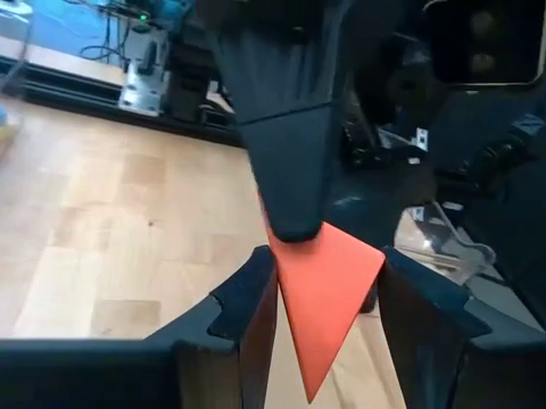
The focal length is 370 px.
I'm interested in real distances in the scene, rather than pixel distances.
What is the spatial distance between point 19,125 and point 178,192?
0.188 m

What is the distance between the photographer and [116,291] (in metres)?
0.302

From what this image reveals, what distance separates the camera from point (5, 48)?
0.519 metres

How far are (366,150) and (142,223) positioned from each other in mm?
264

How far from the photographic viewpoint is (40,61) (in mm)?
538

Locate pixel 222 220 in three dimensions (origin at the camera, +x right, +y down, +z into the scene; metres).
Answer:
(-0.056, 0.018, 0.415)

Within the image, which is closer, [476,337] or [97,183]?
[476,337]

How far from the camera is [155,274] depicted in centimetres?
32.8

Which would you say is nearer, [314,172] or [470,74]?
[314,172]

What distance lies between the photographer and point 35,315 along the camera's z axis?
0.266 m

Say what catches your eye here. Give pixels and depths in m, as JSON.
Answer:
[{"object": "red wedge-shaped block", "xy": [324, 289], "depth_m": 0.094}]

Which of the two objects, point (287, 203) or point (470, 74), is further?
point (470, 74)

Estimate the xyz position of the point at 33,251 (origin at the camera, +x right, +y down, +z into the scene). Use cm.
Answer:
(-19.3, 3.8, 30.5)

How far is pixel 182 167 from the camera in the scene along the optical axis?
468 mm

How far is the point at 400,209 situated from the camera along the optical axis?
0.160 meters

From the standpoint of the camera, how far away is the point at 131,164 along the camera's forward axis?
43.8 cm

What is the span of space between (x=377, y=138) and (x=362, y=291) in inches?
4.11

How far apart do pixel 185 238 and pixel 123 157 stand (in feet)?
0.468
